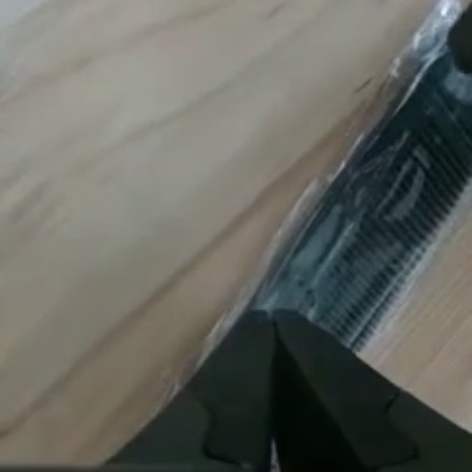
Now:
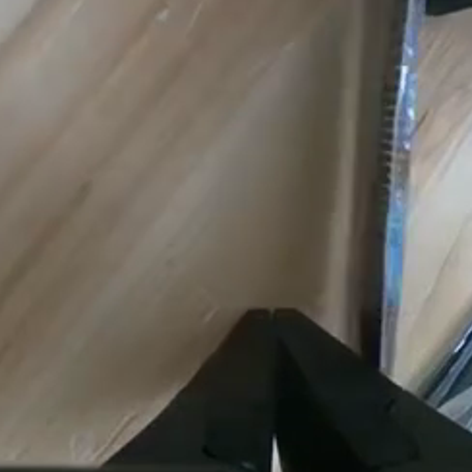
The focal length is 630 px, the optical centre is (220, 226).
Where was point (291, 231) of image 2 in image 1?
hidden
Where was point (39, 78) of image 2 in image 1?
[228, 269]
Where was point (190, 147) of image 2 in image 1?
hidden
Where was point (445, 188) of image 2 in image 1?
out of view
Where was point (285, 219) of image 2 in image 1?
hidden
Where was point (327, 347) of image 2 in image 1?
on the gripper
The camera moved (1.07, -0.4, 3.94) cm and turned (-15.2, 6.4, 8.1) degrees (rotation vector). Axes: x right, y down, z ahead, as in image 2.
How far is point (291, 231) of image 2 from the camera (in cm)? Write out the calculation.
In image 1: hidden, so can't triangulate
Estimated depth ~ 11.0 cm
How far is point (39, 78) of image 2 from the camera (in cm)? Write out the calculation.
In image 1: (228, 269)
Lens distortion: small
Corrected for the turn = (228, 269) rotated by (15.2, -6.4, -8.1) degrees = (151, 104)
Disparity in x = 151 - 39 = 112 px
Pixels from centre = 151 - 220 = -69 px
Depth = (focal length * move right - pixels from centre * move ahead) / disparity = (630 * 1.07 - (-69) * 3.94) / 112 = (674.1 - (-271.86)) / 112 = 945.96 / 112 = 8.4 cm
